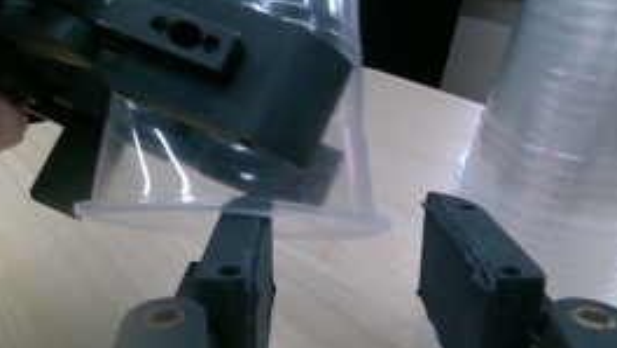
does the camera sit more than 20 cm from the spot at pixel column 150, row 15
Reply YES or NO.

NO

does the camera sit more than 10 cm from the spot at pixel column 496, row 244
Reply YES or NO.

NO

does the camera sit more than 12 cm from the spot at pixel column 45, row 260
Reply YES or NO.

YES

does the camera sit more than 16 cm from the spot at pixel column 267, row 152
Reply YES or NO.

NO

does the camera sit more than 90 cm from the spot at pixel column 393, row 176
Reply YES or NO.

NO

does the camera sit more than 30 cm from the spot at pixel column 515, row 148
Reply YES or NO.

NO

